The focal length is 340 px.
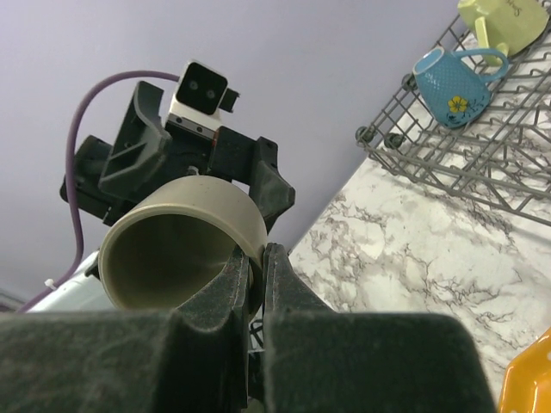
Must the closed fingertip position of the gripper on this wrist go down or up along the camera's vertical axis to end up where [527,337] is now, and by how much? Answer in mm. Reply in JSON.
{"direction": "down", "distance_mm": 101}

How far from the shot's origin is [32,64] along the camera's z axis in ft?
1.816

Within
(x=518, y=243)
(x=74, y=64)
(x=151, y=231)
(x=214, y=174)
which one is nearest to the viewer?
(x=151, y=231)

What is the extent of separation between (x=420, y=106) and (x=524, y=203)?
14.07 inches

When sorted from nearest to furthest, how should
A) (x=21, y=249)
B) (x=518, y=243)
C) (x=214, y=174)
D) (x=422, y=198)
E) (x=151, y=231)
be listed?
(x=151, y=231) → (x=214, y=174) → (x=518, y=243) → (x=422, y=198) → (x=21, y=249)

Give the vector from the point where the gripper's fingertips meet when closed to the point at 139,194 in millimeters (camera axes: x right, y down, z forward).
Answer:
(-97, -31, 100)

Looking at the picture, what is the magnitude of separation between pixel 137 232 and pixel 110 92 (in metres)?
0.551

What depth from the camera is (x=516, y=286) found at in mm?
341

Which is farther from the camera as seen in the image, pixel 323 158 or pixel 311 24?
pixel 323 158

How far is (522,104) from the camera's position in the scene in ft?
1.500

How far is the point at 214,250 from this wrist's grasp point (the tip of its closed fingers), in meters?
0.035

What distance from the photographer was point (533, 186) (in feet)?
1.274

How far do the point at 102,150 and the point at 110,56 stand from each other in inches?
13.63

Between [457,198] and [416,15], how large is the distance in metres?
0.456

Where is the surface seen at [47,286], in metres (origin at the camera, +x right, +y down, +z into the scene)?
(-0.277, 0.093, 0.401)

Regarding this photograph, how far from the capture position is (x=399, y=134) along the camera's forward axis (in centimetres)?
60.3

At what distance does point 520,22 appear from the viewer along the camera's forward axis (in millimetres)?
489

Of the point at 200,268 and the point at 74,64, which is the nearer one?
the point at 200,268

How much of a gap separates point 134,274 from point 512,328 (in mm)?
351

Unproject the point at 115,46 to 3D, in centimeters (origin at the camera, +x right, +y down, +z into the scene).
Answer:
(-28.0, -28.0, 57.5)

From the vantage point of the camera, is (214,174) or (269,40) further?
(269,40)

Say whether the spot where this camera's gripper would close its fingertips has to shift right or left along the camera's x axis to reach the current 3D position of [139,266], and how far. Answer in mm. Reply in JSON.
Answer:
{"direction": "left", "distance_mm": 56}

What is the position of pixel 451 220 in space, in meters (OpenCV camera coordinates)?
(0.233, 0.016, 0.450)

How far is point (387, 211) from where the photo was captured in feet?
1.833

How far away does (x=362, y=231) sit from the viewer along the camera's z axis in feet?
1.913

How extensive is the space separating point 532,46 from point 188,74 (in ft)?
1.714

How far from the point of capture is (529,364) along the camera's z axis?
0.256 metres
